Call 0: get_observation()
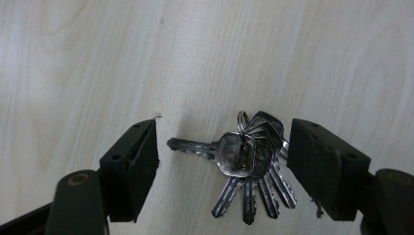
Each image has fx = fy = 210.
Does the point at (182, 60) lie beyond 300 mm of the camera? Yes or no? No.
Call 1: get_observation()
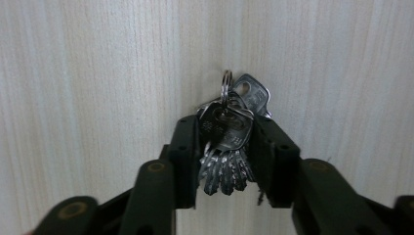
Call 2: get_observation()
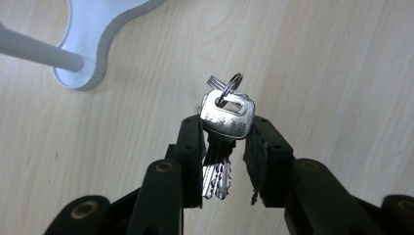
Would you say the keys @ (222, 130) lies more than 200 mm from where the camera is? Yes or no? No.
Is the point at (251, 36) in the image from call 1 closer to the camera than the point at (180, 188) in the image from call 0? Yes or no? Yes.
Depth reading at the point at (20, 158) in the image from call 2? 261 mm.
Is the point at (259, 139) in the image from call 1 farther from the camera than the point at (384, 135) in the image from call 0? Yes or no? No.
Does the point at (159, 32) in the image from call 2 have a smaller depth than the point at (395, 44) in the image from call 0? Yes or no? No.
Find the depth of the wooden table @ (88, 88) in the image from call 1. 103 mm.
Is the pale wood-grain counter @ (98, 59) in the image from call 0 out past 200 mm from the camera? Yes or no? No.
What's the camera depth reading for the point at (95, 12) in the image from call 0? 133 mm.
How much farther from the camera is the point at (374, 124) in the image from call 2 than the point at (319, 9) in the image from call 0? 71 mm.
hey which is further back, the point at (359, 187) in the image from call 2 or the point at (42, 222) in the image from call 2 The point at (42, 222) in the image from call 2.
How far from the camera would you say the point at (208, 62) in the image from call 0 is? 126 mm.
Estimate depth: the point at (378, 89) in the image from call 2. 190 mm.
